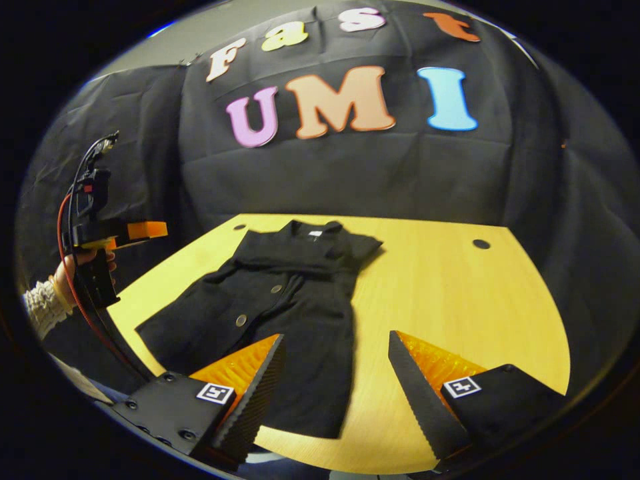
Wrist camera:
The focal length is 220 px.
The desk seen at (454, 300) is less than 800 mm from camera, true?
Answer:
yes
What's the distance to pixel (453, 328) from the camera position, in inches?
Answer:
approx. 10.7 in
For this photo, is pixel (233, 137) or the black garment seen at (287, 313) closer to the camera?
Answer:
the black garment seen at (287, 313)
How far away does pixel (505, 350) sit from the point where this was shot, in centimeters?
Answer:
approx. 19.9 cm
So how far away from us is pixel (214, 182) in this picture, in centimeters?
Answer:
approx. 99.7 cm
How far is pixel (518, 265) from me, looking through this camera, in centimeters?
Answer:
approx. 38.4 cm
